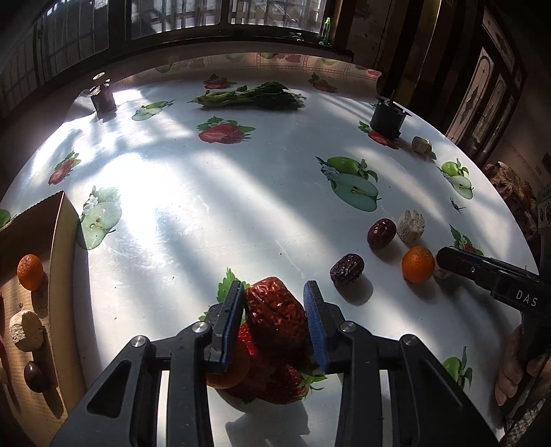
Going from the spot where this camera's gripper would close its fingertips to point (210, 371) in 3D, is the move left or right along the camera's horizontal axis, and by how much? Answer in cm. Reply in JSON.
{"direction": "left", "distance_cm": 2.4}

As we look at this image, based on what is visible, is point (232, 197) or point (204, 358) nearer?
point (204, 358)

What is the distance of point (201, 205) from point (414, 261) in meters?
0.18

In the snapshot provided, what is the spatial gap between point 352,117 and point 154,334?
1.423ft

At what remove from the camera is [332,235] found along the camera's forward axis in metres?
0.17

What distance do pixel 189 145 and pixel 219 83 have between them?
29.6cm

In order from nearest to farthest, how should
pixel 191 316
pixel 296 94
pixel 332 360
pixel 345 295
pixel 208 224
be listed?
pixel 332 360 → pixel 191 316 → pixel 345 295 → pixel 208 224 → pixel 296 94

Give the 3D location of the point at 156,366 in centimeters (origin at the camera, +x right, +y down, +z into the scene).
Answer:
(-4.7, 5.3, 6.1)

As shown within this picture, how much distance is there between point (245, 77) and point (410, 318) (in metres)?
0.56

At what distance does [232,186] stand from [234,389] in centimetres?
16.4

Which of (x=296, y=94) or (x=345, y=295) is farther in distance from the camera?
(x=296, y=94)

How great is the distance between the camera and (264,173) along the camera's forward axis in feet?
0.68

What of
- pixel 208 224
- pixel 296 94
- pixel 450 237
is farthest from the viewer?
pixel 296 94

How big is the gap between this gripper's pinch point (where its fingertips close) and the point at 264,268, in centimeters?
1.9

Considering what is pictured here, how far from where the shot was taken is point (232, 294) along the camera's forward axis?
4.07 inches

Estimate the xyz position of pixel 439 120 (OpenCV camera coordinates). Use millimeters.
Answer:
(1199, -810, 1021)

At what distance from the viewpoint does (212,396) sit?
0.09 metres

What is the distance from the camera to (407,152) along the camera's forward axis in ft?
0.98

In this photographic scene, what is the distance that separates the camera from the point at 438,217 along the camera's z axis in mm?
208

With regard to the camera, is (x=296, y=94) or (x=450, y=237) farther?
(x=296, y=94)

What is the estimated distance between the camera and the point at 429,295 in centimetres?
14.5

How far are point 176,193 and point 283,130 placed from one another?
0.17 metres

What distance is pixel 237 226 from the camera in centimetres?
16.4

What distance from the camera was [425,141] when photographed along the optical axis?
0.29 metres

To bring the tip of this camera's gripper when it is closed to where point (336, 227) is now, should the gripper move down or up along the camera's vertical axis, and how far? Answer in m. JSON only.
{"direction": "up", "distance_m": 0.038}

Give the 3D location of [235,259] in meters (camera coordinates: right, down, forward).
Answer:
(-0.028, 0.020, 0.147)

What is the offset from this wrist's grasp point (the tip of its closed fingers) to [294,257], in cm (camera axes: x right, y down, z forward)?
(1.5, -1.6, 2.4)
